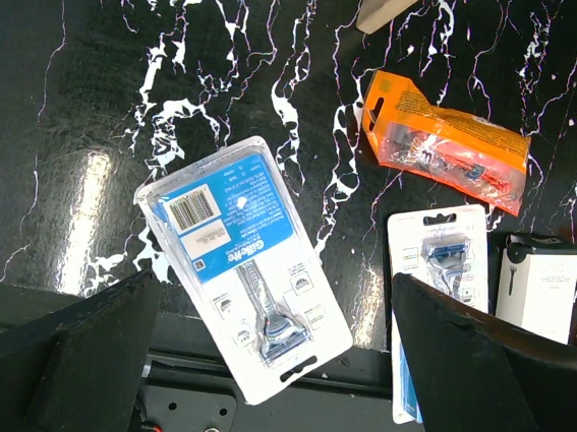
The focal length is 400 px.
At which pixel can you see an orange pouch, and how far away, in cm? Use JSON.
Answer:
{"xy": [445, 145], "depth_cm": 32.3}

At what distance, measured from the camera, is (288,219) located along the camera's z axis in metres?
0.298

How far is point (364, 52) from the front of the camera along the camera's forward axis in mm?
326

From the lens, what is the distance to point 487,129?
33.3 cm

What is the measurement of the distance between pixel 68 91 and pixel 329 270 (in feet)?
0.771

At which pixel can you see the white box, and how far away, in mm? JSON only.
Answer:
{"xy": [536, 283], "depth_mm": 352}

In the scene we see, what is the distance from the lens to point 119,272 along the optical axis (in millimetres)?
288

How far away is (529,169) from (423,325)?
0.335m

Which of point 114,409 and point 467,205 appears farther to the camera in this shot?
point 467,205

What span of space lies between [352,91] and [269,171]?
100mm

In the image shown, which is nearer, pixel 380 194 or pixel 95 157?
pixel 95 157

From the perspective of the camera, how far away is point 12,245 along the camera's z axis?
0.267 meters

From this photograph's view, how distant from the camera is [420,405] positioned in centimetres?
12.0

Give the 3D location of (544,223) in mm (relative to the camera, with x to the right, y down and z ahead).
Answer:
(255, 7, 394)

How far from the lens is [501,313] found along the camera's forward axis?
0.376m

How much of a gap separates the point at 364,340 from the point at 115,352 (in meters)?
0.279

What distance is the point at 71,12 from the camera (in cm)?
26.6

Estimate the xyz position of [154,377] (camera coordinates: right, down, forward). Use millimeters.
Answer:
(-104, 125, 299)

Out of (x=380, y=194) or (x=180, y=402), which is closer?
(x=180, y=402)
